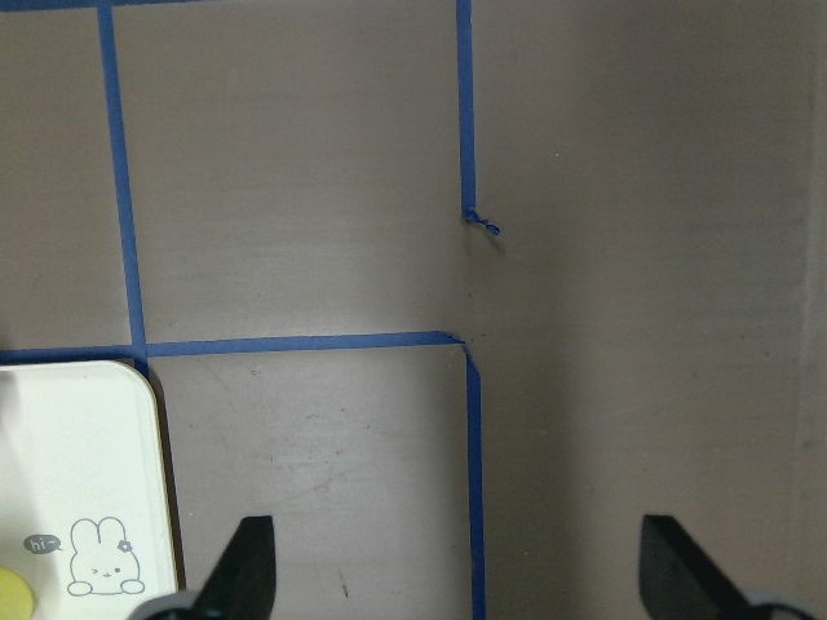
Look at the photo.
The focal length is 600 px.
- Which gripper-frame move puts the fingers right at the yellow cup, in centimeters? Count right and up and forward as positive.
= (-31.2, -18.2, +26.0)
